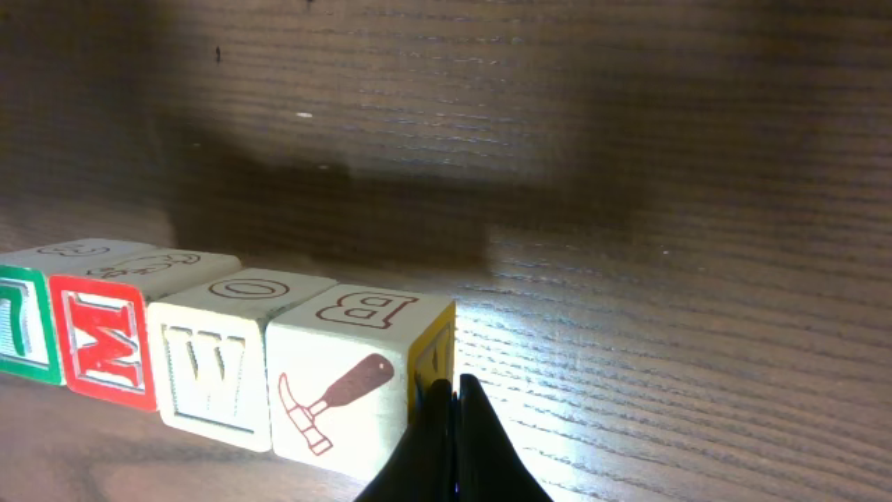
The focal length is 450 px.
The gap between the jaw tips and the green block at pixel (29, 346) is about 10.8 centimetres.
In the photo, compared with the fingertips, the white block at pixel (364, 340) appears higher.
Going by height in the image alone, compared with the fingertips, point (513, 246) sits higher.
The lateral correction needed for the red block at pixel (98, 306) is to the left.
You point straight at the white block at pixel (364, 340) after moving 1.4 centimetres to the left and 2.1 centimetres up.
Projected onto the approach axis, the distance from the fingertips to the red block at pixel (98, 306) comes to 1.6 centimetres.
